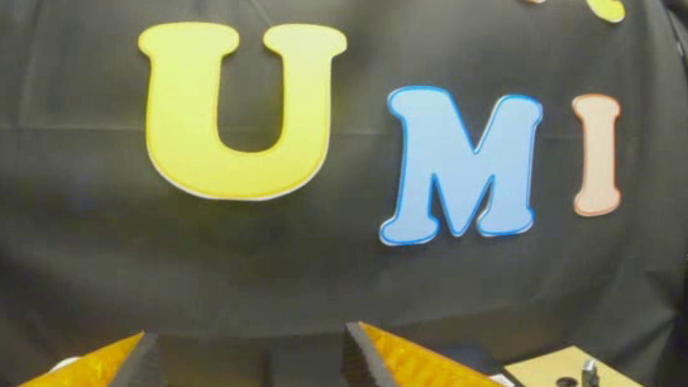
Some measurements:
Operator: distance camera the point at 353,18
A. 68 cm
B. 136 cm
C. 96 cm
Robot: A
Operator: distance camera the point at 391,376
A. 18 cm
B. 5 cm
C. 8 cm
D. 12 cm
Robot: D
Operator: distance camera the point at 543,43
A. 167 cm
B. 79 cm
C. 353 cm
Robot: B
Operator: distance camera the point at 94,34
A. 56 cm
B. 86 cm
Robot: A
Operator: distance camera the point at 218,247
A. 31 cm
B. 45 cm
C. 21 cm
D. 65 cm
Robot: D
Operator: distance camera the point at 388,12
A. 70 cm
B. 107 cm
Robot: A
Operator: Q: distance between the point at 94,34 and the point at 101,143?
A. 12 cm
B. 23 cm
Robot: B
